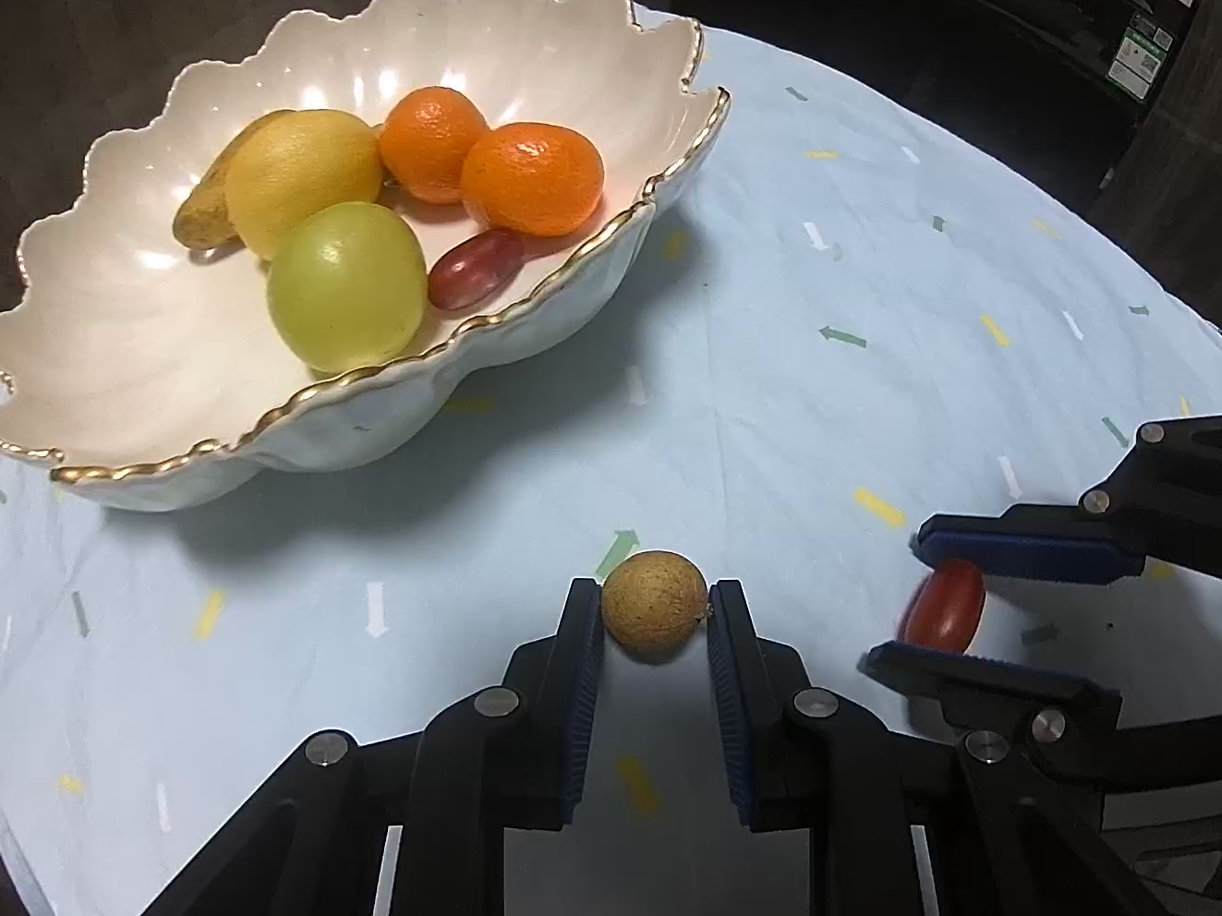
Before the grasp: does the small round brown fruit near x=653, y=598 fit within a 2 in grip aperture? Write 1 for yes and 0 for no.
1
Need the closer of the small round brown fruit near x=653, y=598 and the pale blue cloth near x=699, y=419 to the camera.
the small round brown fruit
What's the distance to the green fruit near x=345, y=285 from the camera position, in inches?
4.8 in
